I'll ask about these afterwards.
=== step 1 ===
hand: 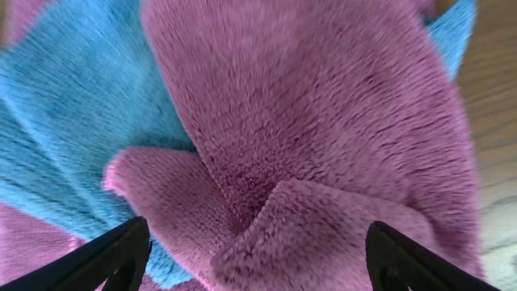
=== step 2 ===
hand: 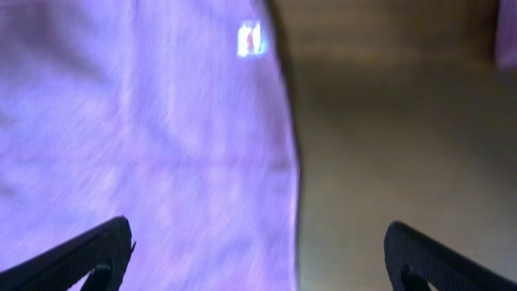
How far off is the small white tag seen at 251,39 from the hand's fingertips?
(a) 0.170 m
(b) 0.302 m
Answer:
(a) 0.170 m
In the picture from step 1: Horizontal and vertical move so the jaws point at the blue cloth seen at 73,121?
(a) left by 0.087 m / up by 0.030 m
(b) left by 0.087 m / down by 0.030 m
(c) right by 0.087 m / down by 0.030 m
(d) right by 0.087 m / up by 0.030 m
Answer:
(a) left by 0.087 m / up by 0.030 m
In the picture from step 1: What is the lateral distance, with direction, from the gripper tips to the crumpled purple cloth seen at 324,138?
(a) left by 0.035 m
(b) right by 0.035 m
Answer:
(b) right by 0.035 m
